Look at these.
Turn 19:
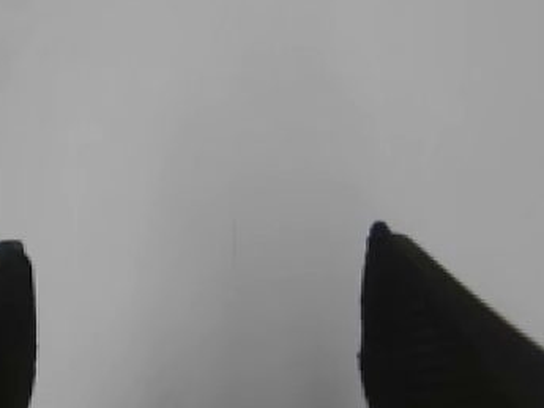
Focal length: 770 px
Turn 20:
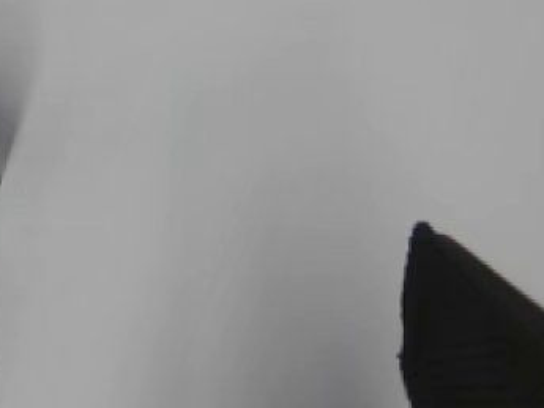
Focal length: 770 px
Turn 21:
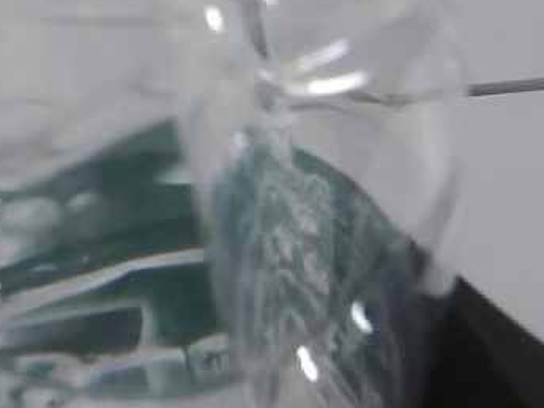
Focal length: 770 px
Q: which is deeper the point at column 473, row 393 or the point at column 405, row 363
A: point at column 405, row 363
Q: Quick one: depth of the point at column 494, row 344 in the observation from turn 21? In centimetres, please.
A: 9.1
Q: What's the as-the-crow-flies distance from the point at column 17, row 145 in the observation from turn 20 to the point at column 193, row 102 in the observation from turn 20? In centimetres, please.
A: 10.3
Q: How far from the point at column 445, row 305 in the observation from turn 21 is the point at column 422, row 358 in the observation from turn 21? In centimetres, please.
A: 0.8
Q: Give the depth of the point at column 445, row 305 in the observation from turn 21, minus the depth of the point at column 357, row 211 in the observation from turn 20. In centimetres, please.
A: -32.0
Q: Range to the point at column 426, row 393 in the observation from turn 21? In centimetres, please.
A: 10.3
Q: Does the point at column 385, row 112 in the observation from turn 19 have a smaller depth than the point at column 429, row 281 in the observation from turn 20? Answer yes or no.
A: no
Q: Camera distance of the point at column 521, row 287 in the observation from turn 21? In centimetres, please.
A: 28.6
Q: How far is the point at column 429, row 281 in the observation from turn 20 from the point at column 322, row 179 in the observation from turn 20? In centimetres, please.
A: 31.9
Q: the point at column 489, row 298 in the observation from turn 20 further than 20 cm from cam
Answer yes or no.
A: no
